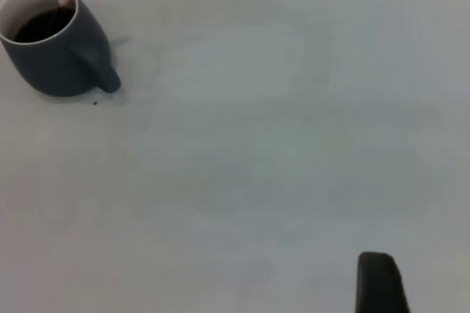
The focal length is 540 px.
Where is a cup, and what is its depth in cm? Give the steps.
Pixel: (57, 59)
Edges: (16, 68), (99, 24)
Span in the image = sqrt((99 - 16)^2 + (68 - 24)^2) = 94 px
Physical span: about 8.1 cm
Depth = focal length * physical span / span in the image = 540 * 8.1 / 94 = 46.5 cm
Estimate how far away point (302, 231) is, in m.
0.447
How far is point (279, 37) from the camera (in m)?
0.546
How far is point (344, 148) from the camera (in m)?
0.484
